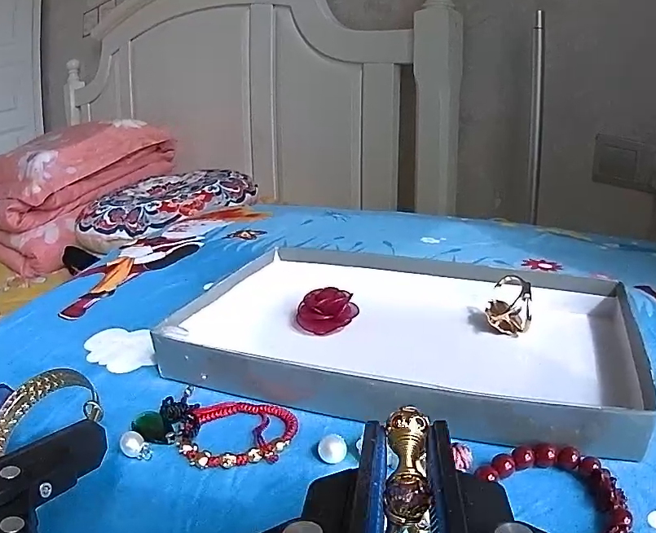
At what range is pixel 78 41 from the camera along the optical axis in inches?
67.95

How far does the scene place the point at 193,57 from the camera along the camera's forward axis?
1258 mm

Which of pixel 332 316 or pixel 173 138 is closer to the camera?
pixel 332 316

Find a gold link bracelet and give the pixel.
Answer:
(404,509)

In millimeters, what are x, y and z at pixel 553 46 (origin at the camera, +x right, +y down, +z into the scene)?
(389, -408, 782)

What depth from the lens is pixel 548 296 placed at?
14.09 inches

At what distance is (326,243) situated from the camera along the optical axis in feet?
1.80

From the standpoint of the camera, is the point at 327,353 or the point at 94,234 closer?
the point at 327,353

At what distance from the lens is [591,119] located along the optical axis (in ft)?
2.56

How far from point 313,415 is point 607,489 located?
15.8cm

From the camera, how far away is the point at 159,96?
1.39 meters

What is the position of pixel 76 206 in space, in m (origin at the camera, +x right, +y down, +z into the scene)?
(-0.630, -0.159, 1.138)

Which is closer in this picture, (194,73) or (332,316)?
(332,316)

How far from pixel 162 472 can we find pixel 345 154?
2.969 ft

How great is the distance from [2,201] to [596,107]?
135.1 centimetres

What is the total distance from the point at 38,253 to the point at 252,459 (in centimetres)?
106.0

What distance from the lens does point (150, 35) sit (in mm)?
1345

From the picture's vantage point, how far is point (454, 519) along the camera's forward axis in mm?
71
